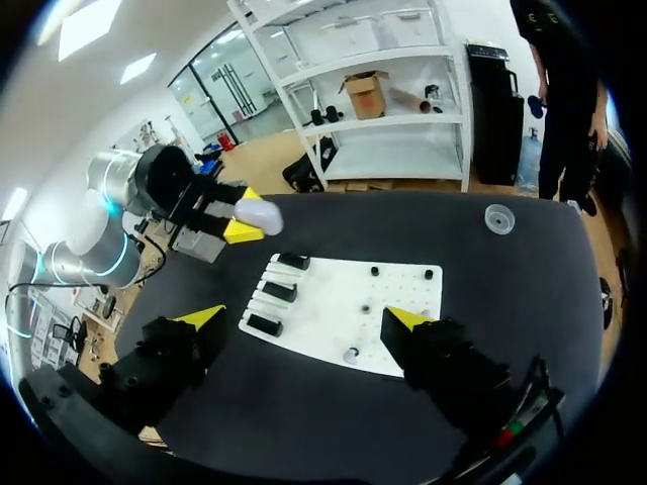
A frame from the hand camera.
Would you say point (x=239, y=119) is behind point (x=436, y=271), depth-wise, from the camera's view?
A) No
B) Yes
B
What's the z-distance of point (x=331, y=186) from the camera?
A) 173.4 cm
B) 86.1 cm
A
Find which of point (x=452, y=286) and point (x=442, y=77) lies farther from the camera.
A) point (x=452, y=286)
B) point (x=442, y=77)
B
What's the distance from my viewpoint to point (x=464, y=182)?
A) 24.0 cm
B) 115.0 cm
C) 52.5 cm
B
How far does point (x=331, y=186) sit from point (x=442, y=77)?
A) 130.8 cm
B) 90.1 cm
A
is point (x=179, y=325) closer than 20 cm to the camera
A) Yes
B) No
A
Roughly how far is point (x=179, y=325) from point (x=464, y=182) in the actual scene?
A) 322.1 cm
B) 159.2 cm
B
